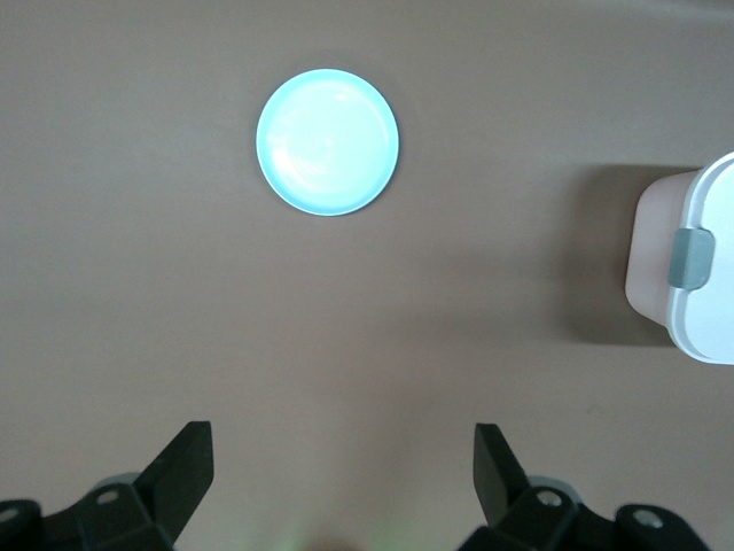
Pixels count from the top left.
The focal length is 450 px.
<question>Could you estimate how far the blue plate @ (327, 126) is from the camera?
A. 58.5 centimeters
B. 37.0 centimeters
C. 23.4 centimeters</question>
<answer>A</answer>
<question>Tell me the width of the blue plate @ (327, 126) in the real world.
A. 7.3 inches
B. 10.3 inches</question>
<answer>A</answer>
